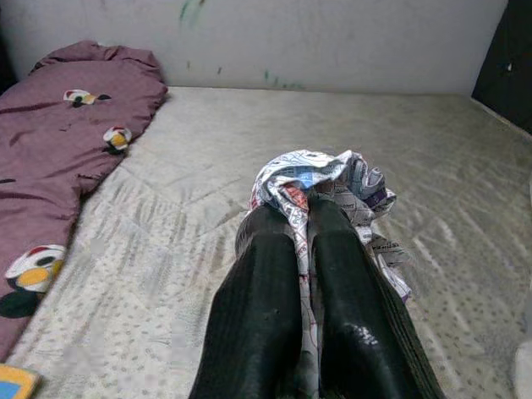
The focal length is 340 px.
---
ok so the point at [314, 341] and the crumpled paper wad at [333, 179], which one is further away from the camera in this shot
crumpled paper wad at [333, 179]
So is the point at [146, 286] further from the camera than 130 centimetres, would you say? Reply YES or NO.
NO.
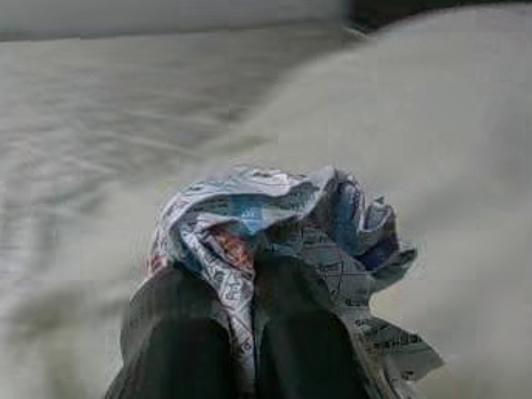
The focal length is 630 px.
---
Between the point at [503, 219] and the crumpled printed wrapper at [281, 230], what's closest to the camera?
crumpled printed wrapper at [281, 230]
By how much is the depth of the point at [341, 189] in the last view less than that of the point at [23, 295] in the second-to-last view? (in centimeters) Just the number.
41.8
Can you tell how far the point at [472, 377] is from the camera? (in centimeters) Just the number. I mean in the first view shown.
46.2
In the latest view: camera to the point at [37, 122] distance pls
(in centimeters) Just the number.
80.4
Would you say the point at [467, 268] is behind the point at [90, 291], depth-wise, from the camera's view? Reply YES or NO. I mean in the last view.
NO.
